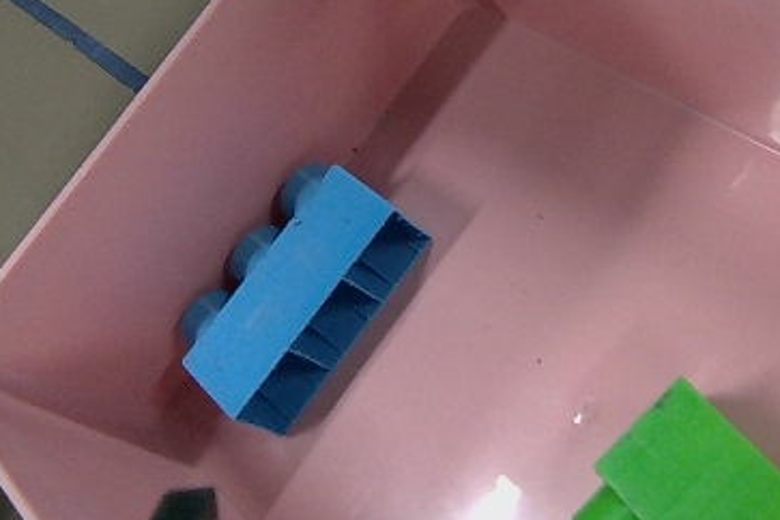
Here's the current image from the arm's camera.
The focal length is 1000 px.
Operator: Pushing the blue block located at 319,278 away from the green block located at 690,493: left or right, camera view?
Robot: left
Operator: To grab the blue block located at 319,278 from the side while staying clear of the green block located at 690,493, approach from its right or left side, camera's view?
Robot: left
